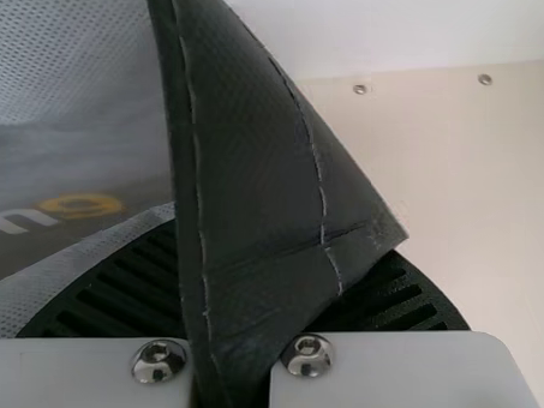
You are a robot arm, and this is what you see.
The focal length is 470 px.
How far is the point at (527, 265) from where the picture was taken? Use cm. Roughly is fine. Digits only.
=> 43
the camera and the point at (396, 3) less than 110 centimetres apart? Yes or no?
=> Yes
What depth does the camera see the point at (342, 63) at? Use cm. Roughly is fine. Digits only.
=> 50
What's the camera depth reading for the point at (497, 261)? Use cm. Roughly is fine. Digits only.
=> 43
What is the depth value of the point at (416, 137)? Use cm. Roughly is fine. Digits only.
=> 49
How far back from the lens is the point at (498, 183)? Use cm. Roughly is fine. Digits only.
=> 46
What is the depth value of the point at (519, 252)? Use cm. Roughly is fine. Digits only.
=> 43
